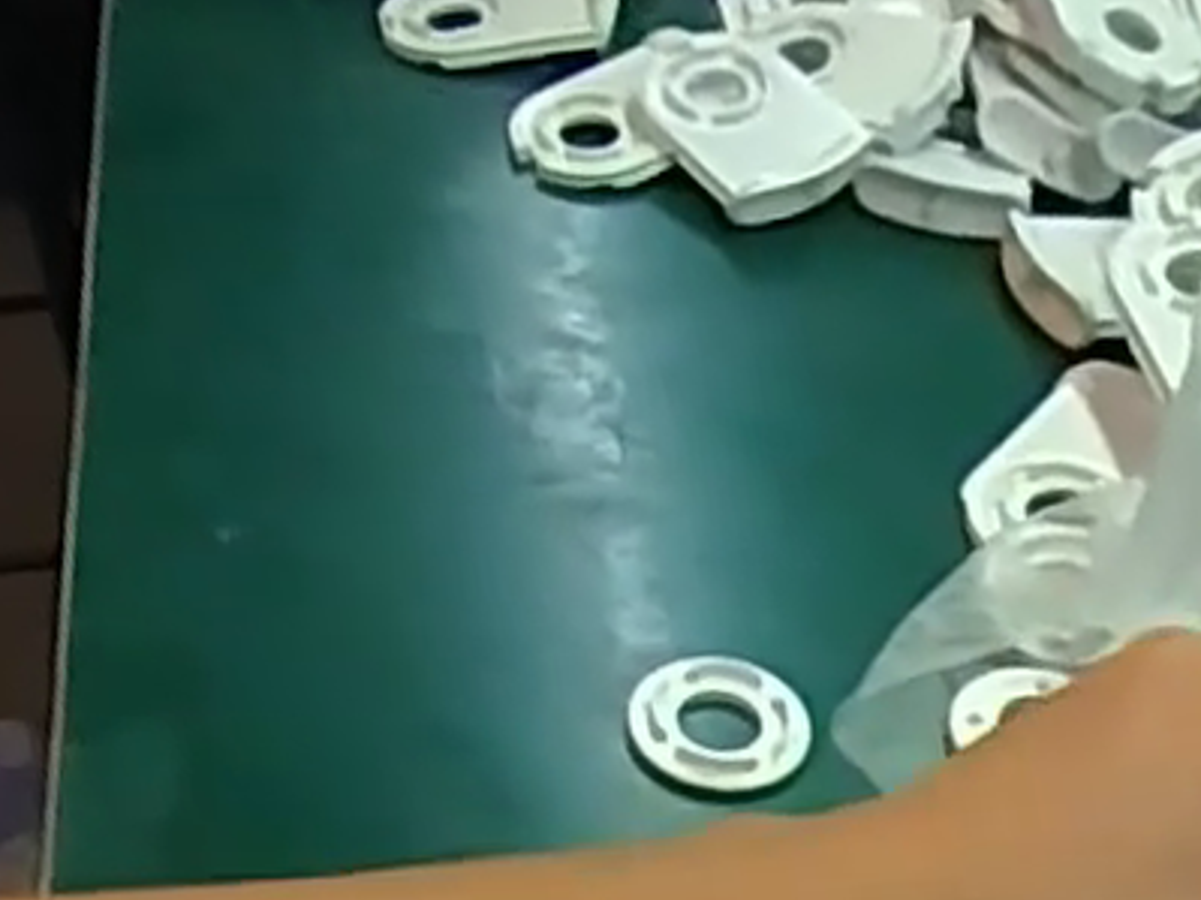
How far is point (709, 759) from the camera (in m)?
0.52
